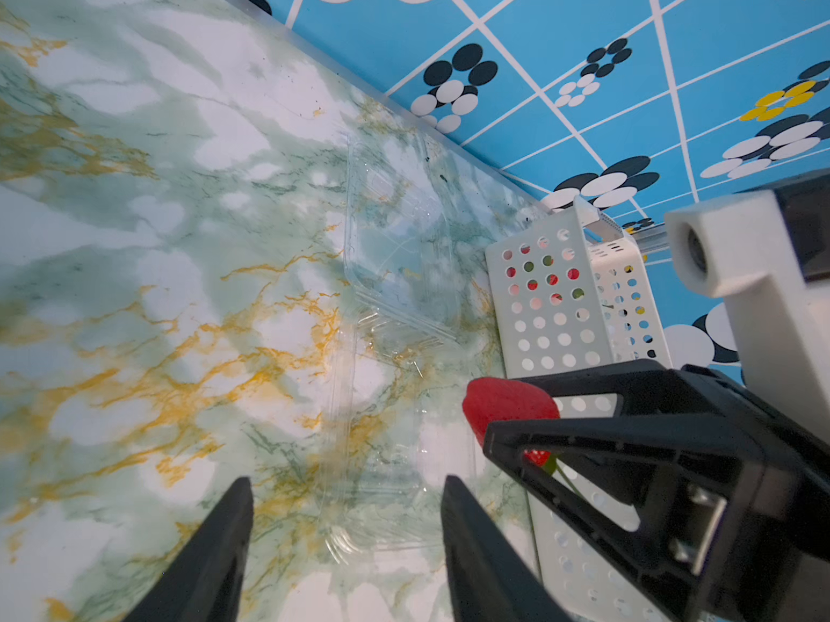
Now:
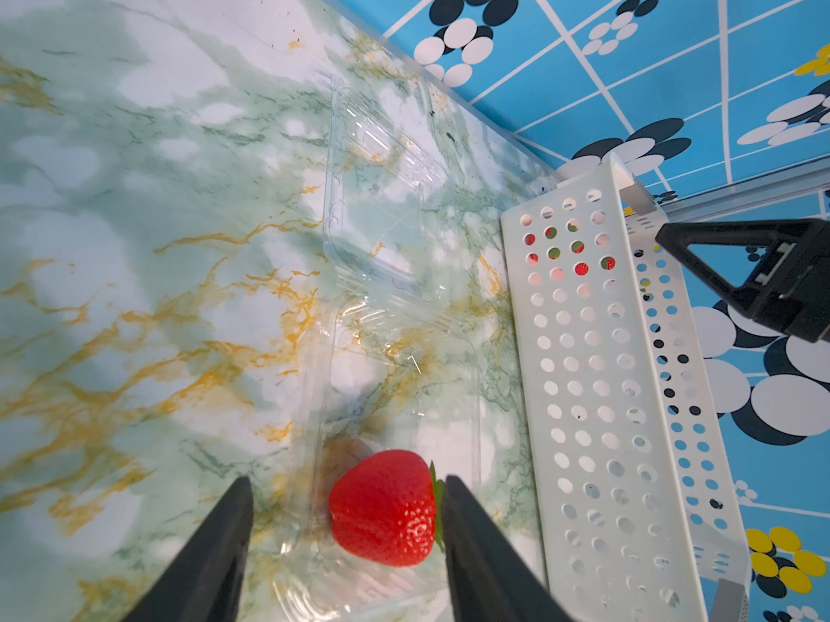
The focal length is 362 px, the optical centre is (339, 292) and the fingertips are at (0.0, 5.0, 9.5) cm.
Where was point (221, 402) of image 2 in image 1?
[269, 394]
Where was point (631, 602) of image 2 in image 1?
[613, 595]
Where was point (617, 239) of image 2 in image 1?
[585, 273]
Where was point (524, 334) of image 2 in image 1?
[511, 350]
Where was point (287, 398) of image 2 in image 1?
[317, 394]
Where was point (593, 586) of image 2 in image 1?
[581, 583]
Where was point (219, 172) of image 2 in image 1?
[264, 217]
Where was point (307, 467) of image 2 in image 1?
[335, 450]
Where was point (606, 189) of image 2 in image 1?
[573, 229]
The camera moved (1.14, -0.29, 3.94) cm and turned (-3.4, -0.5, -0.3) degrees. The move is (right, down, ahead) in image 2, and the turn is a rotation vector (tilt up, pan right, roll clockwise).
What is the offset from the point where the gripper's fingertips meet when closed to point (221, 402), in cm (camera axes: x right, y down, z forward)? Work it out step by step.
In image 1: (269, 394)
Lens distortion: small
Without the rotation = (269, 394) rotated by (3.4, 0.5, 0.3) degrees = (273, 371)
Disparity in x = 273 − 221 = 52 px
Pixels from centre = 273 − 339 = -66 px
Depth = (focal length × move right − pixels from centre × move ahead) ÷ disparity = (362 × 1.14 − (-66) × 3.94) ÷ 52 = (412.68 − (-260.04)) ÷ 52 = 672.72 ÷ 52 = 12.9 cm
Right of the camera ≈ -4.3 cm
Down from the camera ≈ 3.7 cm
Offset = (right, down, depth) − fingertips = (-4.3, 3.7, 12.9) − (0.0, 5.0, 9.5) = (-4.3, -1.3, 3.4) cm
Would closing now pinch that exact spot? no
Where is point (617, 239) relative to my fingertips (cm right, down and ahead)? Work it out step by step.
In image 1: (585, 273)
Lens distortion: small
Without the rotation = (585, 273) rotated by (3.4, 0.5, 0.3) degrees = (591, 253)
Disparity in x = 591 − 617 = -26 px
Pixels from centre = 591 − 339 = 252 px
Depth = (focal length × move right − pixels from centre × move ahead) ÷ disparity = (362 × 1.14 − 252 × 3.94) ÷ (-26) = (412.68 − 992.88) ÷ (-26) = -580.2 ÷ (-26) = 22.3 cm
Right of the camera ≈ 17.1 cm
Down from the camera ≈ -3.0 cm
Offset = (right, down, depth) − fingertips = (17.1, -3.0, 22.3) − (0.0, 5.0, 9.5) = (17.1, -8.0, 12.8) cm
Would closing now pinch that exact spot? no
